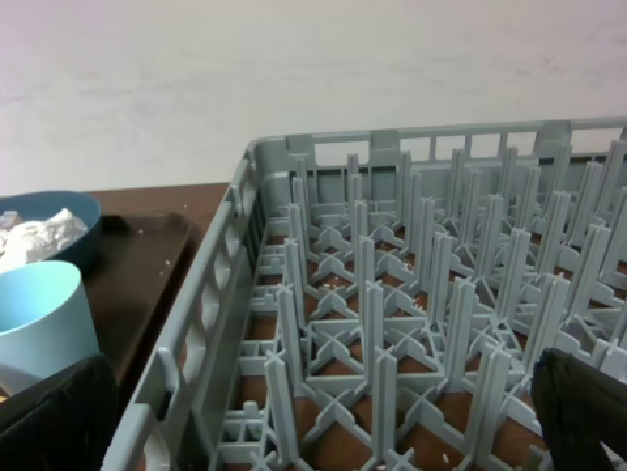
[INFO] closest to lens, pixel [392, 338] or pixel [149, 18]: Pixel [392, 338]
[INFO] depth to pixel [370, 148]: 46.6 cm
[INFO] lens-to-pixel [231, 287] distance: 31.4 cm
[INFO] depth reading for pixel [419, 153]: 46.7 cm
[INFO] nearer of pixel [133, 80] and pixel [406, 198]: Pixel [406, 198]
